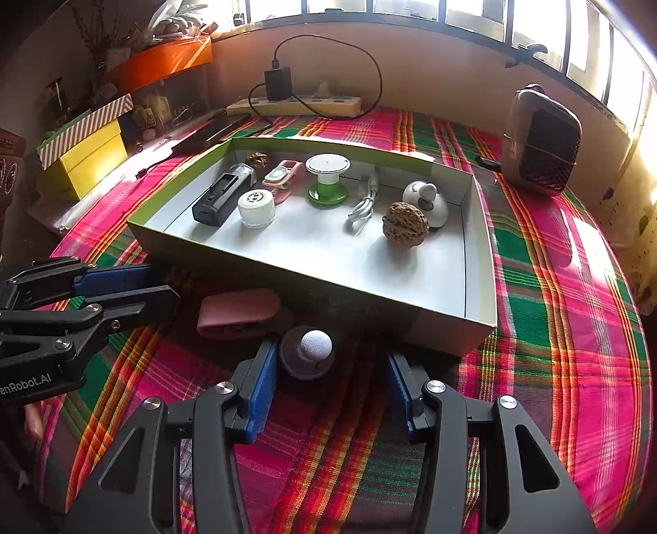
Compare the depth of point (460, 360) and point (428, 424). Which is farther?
point (460, 360)

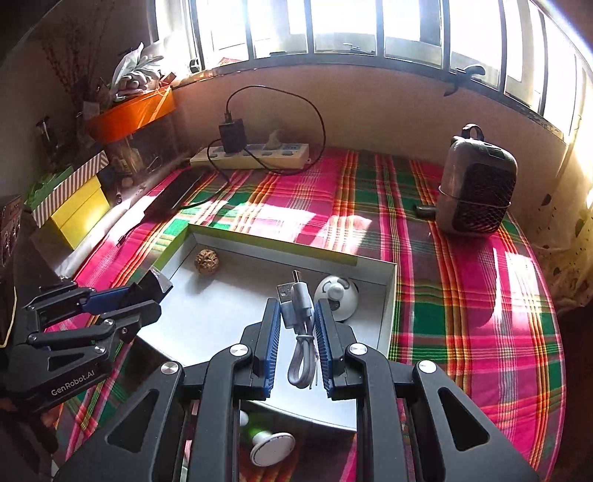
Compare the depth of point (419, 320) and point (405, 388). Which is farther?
point (419, 320)

